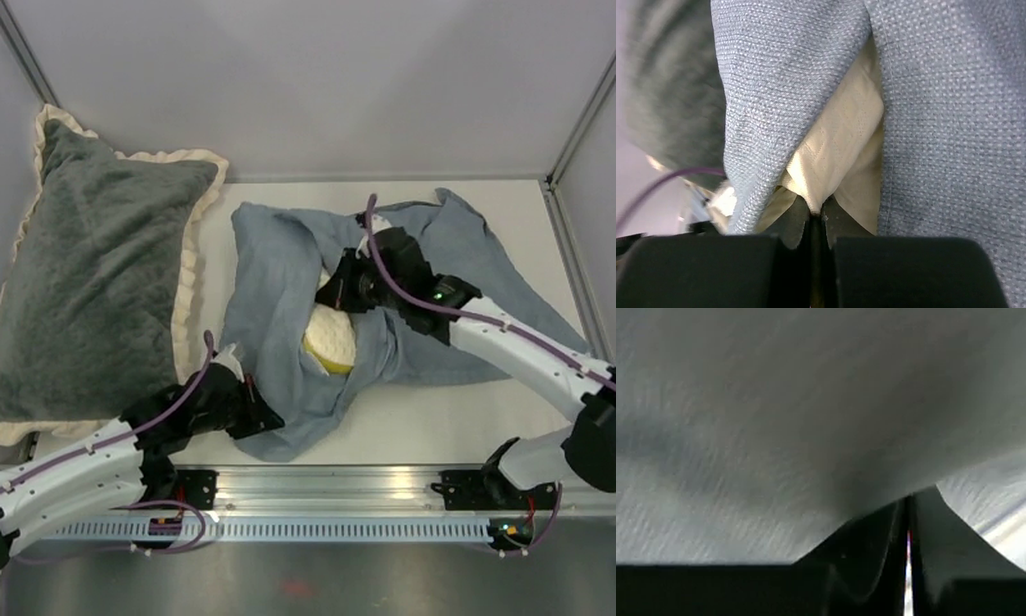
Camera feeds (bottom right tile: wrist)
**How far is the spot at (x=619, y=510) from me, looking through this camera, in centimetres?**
Approximately 17 centimetres.

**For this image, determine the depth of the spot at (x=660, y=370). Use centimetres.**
Approximately 15 centimetres.

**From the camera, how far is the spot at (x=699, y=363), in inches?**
Approximately 6 inches.

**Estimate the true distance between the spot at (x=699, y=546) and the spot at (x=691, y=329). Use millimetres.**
Approximately 75 millimetres.

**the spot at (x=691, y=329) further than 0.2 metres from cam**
No.

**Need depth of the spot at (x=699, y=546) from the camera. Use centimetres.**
Approximately 19 centimetres.

